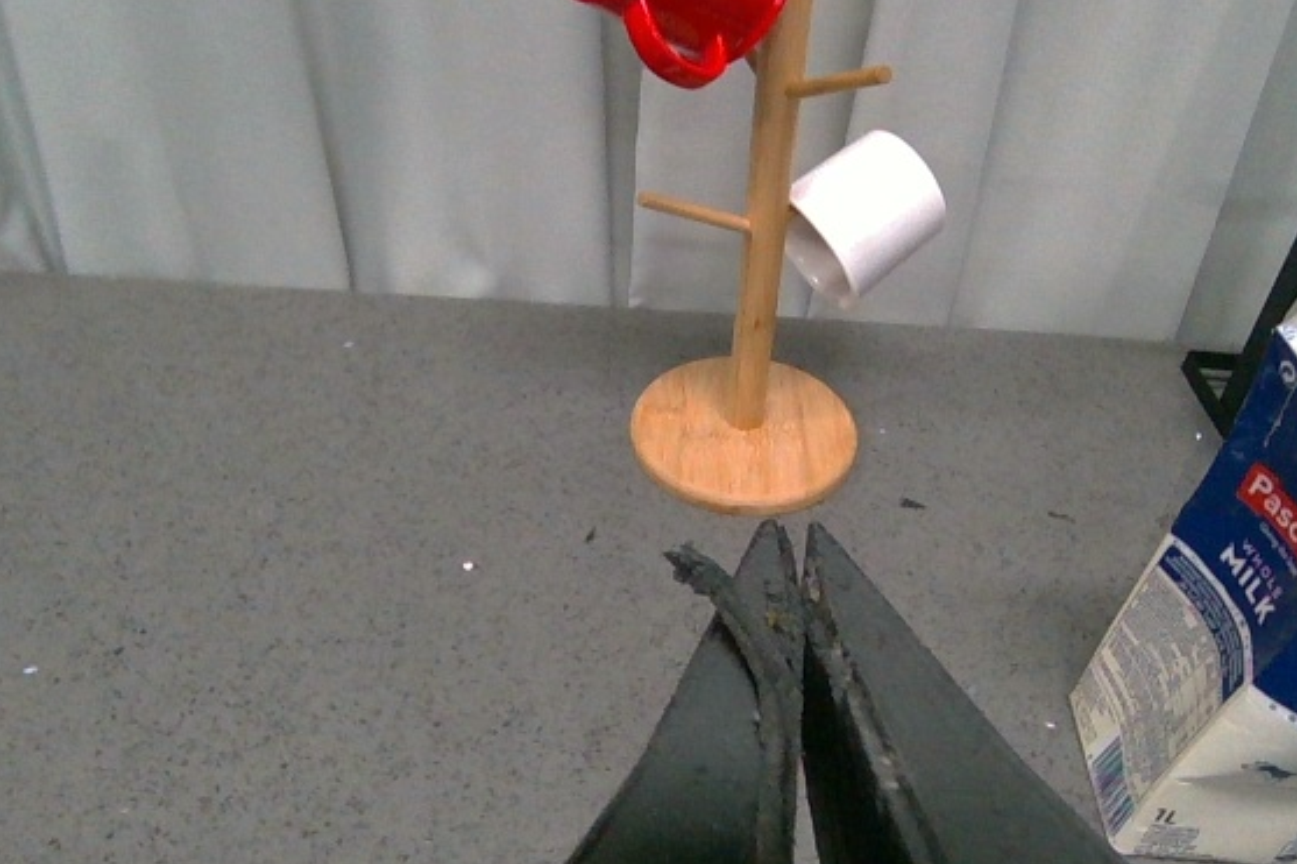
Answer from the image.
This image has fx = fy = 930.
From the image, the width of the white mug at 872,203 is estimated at 9cm.
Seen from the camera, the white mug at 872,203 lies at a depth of 46cm.
